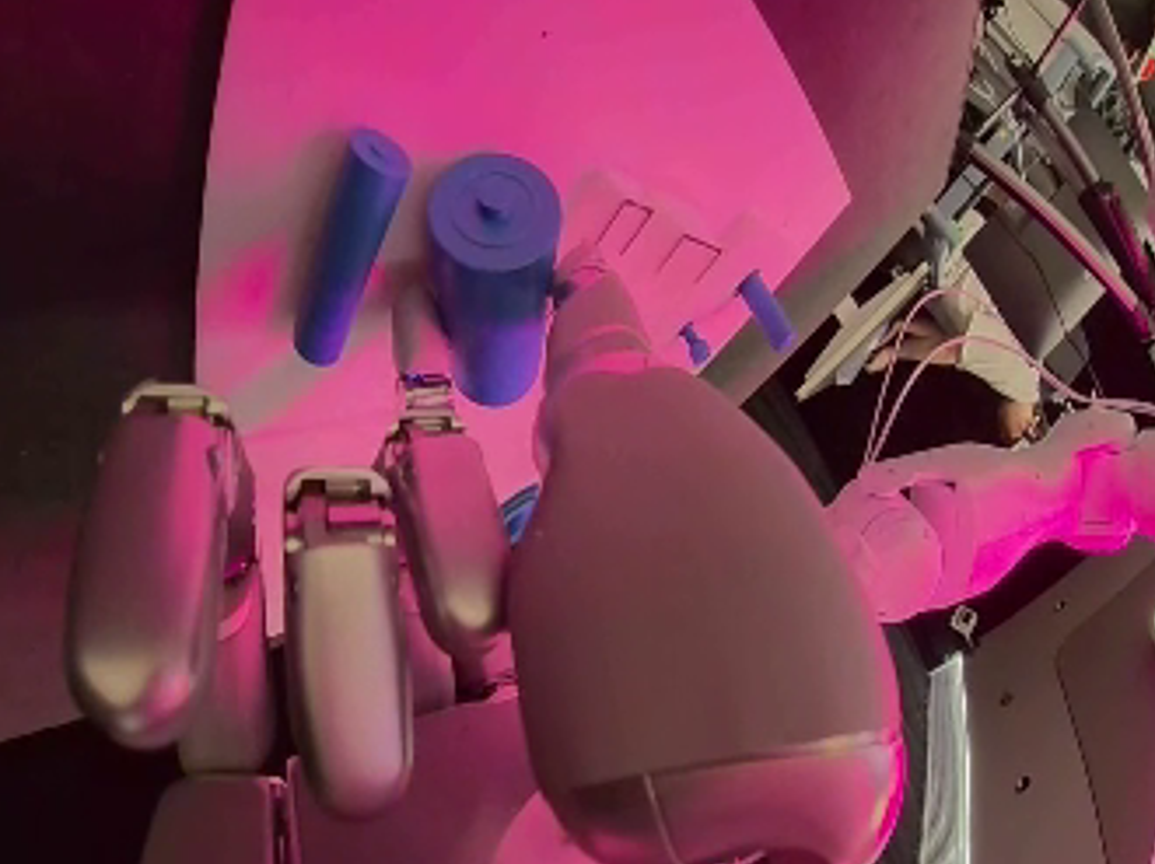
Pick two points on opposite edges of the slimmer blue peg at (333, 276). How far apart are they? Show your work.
True size ≈ 4.8 cm
Edges: (303, 358), (386, 138)
Size in pixels = √((386 - 303)² + (358 - 138)²) = 235 px
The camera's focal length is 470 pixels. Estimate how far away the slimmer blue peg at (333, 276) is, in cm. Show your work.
Depth = focal length · true size / size in pixels = 470 · 4.8 / 235 = 9.6 cm
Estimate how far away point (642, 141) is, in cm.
14.2
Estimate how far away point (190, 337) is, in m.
0.10
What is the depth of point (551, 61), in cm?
10.3
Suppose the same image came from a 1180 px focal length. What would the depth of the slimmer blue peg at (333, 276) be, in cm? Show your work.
Depth = focal length · true size / size in pixels = 1180 · 4.8 / 235 = 24.1 cm
